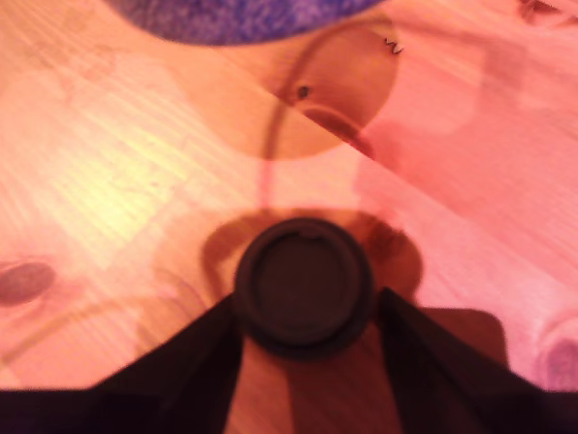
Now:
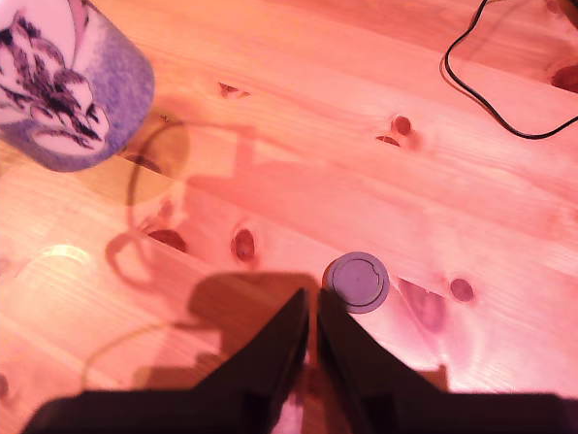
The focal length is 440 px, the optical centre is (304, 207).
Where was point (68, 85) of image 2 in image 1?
out of view
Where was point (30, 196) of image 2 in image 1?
[115, 152]
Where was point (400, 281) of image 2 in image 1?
out of view
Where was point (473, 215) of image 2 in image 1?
out of view
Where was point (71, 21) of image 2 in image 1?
out of view
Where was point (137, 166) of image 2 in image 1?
[325, 134]
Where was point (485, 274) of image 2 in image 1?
out of view
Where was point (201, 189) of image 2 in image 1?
[463, 215]
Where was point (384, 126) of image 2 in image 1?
out of view
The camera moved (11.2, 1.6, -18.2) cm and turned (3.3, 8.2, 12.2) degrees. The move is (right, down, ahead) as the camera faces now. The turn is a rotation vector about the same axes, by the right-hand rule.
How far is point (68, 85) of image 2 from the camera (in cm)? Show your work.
Same point in image 1: out of view, so can't triangulate
Depth ≈ 19.4 cm
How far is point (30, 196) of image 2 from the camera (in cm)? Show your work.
Same point in image 1: (115, 152)
Lens distortion: small
With the camera's turn undone = (115, 152) rotated by (-3.3, -8.2, -12.2) degrees = (31, 225)
Disparity in y = 225 − 196 = 29 px
Pixels from centre = 225 − 207 = 18 px
Depth = (focal length × move down − pixels from centre × move ahead) ÷ disparity = (440 × 1.6 − 18 × (-18.2)) ÷ 29 = (704 − (-327.6)) ÷ 29 = 1031.6 ÷ 29 = 35.6 cm
